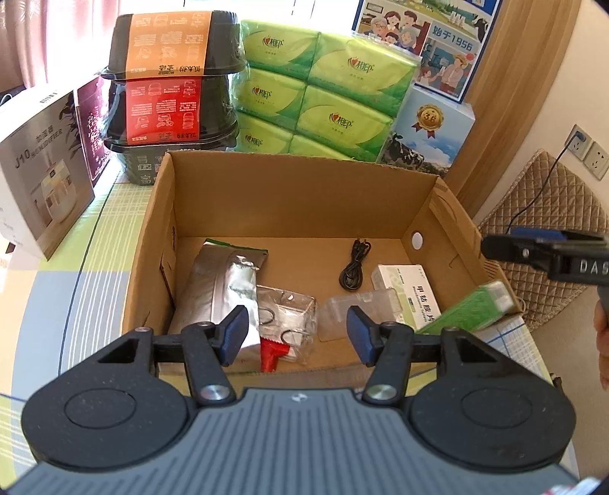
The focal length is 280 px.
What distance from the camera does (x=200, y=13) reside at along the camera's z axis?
23.8cm

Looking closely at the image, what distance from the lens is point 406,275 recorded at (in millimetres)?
351

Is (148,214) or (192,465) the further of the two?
(148,214)

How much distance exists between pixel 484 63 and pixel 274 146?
0.538 meters

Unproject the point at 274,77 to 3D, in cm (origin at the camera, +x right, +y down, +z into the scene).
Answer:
(-3.7, -24.1, 36.6)

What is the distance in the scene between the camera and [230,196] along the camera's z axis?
30.8cm

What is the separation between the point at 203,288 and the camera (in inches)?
9.76

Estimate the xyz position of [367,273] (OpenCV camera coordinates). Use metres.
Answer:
(0.091, 0.041, 0.373)

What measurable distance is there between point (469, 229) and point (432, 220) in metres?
0.071

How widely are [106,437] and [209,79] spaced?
0.371 metres

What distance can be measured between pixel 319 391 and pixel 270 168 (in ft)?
0.846

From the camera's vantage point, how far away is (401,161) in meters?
0.479

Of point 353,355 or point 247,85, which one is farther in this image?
point 247,85

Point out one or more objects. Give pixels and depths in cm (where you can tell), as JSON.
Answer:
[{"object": "white medicine box", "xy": [407, 293], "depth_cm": 33.2}, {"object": "milk carton box", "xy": [430, 133], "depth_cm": 42.1}, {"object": "open cardboard box", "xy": [289, 197], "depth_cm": 32.6}, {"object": "crumpled clear plastic bag", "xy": [285, 316]}, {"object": "green box", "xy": [467, 310]}, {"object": "coiled black cable", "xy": [354, 266]}]

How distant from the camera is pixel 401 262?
400mm

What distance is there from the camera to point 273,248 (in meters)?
0.366

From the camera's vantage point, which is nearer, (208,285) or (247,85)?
(208,285)

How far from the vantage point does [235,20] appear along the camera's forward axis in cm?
27.6
